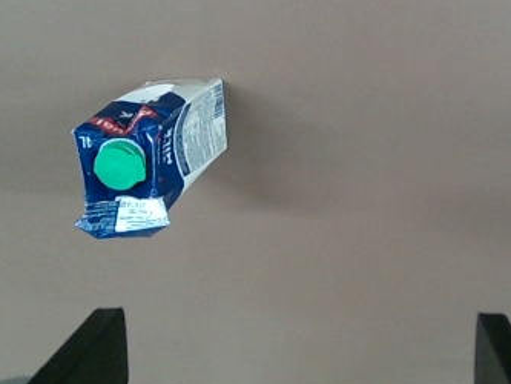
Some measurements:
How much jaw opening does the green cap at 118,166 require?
roughly 3.4 centimeters
